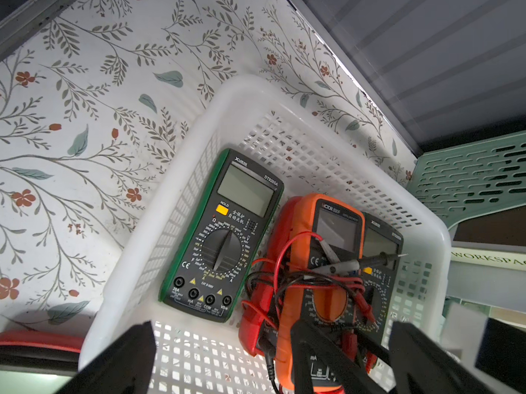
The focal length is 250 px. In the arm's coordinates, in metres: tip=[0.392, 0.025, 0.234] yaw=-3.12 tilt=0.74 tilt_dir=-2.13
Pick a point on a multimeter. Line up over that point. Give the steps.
Multimeter: at (202, 283)
Spot straight below the gripper: (188, 267)
Error right in the picture ~ 0.015 m
Error up in the picture ~ -0.016 m
Picture right, in the arm's axes = (cos(yaw), sin(yaw)) = (cos(-3.12), sin(-3.12)) = (-1.000, -0.022)
Picture up, in the arm's axes = (-sin(yaw), cos(yaw)) = (0.022, -1.000)
Move = error right * picture right + error up * picture up = 0.015 * (-1.000, -0.022) + (-0.016) * (0.022, -1.000) = (-0.015, 0.016) m
Goal = tip + move = (0.392, 0.025) + (-0.015, 0.016) = (0.377, 0.041) m
Length of the move = sqrt((-0.015)**2 + 0.016**2) = 0.022 m
Lined up before moving (within 0.02 m)? 0.022 >= 0.02, so no
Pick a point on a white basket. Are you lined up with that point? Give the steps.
White basket: at (207, 375)
Spot straight below the gripper: (188, 267)
Error right in the picture ~ 0.012 m
Error up in the picture ~ -0.081 m
Picture right, in the arm's axes = (cos(yaw), sin(yaw)) = (cos(-3.12), sin(-3.12)) = (-1.000, -0.022)
Picture up, in the arm's axes = (-sin(yaw), cos(yaw)) = (0.022, -1.000)
Move = error right * picture right + error up * picture up = 0.012 * (-1.000, -0.022) + (-0.081) * (0.022, -1.000) = (-0.014, 0.081) m
Goal = tip + move = (0.392, 0.025) + (-0.014, 0.081) = (0.378, 0.106) m
Length of the move = sqrt((-0.014)**2 + 0.081**2) = 0.082 m
Lined up (within 0.02 m)? 0.082 >= 0.02, so no
